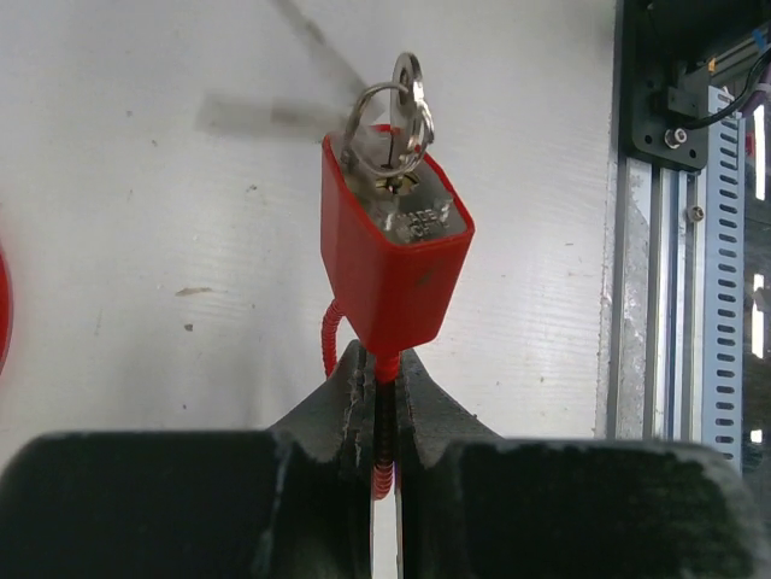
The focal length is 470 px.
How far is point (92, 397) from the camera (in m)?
0.199
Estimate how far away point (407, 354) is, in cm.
12.7
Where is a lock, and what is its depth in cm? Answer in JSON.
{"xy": [398, 226], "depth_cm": 7.4}
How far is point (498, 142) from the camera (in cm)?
27.7
